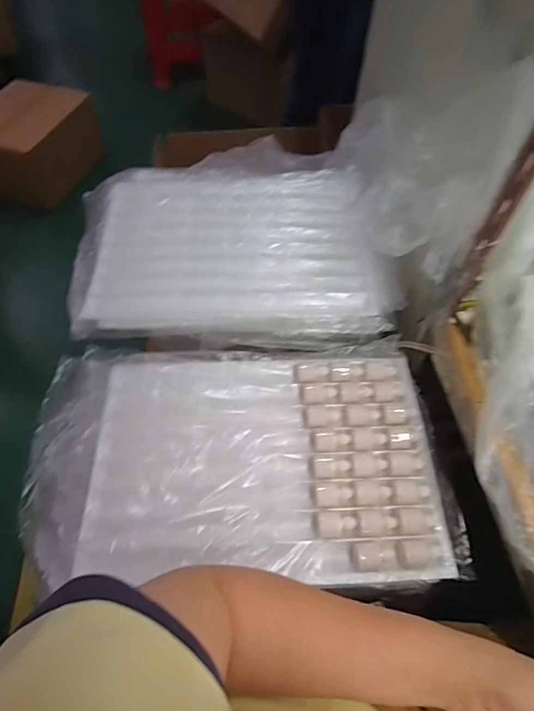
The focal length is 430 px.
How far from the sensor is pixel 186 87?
7.411 feet

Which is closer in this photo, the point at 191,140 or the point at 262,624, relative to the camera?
the point at 262,624

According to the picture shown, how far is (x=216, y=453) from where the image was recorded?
569mm

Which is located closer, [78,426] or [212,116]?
[78,426]

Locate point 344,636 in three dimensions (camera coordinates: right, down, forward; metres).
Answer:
(0.057, 0.207, 0.314)

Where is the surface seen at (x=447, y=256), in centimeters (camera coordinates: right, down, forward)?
(20.5, -11.3, 48.7)

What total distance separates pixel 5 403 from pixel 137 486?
104.7cm

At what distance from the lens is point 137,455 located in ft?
1.855

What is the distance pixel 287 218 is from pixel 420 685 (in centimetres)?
67.8

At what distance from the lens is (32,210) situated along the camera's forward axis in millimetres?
1789

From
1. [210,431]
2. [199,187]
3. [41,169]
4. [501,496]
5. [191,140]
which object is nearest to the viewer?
[501,496]

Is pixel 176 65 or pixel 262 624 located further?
pixel 176 65

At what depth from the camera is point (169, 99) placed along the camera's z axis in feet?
7.456

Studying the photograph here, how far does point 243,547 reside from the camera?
0.501 metres

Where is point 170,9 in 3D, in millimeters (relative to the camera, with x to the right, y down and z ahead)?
(-455, -1638, 2021)

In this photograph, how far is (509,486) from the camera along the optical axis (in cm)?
43.7

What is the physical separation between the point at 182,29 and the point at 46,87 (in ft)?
2.564

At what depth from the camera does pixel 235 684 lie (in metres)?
0.302

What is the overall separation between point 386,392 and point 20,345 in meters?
1.408

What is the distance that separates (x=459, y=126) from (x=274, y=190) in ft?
1.290

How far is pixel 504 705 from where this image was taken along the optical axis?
0.282 m

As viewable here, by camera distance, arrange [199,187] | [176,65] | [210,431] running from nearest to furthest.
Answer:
[210,431] → [199,187] → [176,65]

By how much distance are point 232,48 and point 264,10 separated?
199mm
